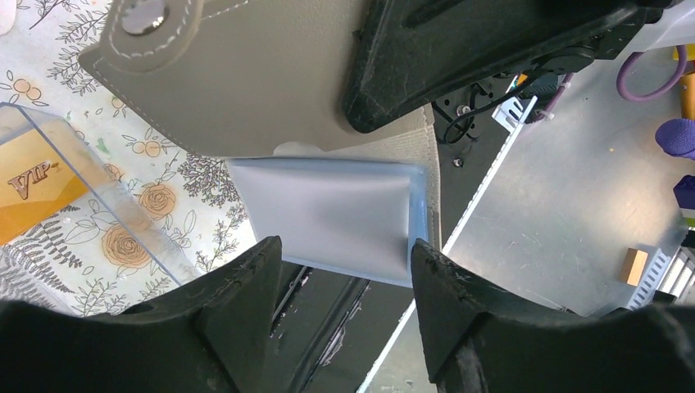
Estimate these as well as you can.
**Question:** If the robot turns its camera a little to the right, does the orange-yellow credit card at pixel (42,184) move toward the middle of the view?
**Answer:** No

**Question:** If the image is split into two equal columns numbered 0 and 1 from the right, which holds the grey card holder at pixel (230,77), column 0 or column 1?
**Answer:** Column 1

